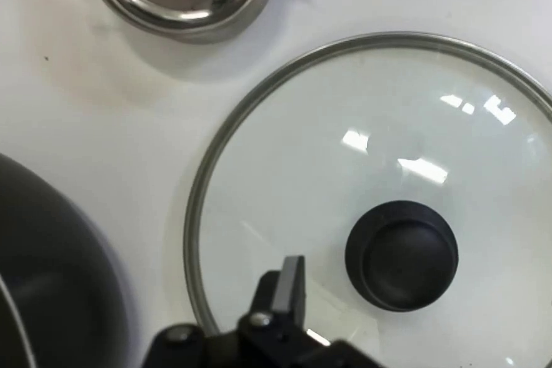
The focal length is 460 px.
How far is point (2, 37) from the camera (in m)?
0.274
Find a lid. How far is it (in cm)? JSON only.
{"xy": [399, 166], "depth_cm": 28.1}
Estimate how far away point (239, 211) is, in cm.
28.3
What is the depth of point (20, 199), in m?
0.214
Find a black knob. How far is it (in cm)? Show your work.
Location: (401, 251)
Opposite edges: (345, 256), (457, 256)
Apparent size = 457 - 345 = 112 px
Physical size ≈ 6.0 cm
Distance = focal length × physical size / apparent size = 460 × 6.0 / 112 = 24.6 cm
